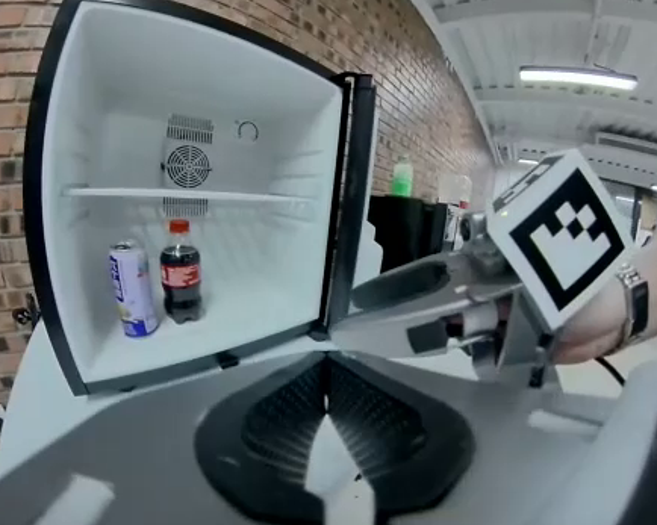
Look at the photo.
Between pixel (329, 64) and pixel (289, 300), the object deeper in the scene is pixel (329, 64).
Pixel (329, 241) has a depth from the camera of 15.7 inches.
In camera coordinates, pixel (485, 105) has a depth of 105.8 inches.
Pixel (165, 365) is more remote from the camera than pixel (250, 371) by 6.5 inches.
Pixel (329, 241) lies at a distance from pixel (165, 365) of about 12.4 inches.
